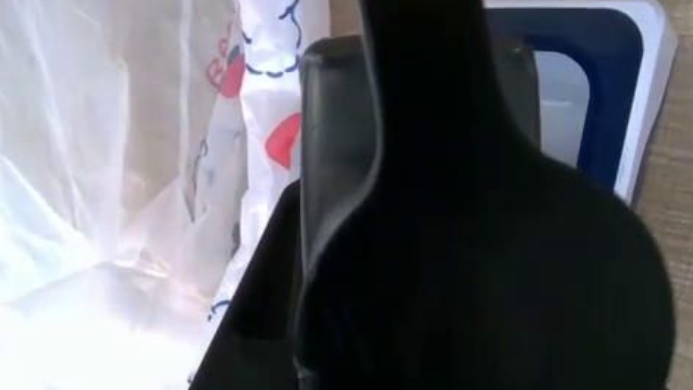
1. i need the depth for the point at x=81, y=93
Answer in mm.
It's roughly 318 millimeters from the lens.
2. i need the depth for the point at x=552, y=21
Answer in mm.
It's roughly 141 millimeters from the lens.
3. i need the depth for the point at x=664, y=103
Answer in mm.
It's roughly 176 millimeters from the lens.
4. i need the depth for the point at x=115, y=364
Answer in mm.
It's roughly 281 millimeters from the lens.
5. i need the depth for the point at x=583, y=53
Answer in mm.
It's roughly 140 millimeters from the lens.
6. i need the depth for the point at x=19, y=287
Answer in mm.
It's roughly 255 millimeters from the lens.
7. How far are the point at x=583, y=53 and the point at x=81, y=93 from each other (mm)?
Roughly 300 millimeters.
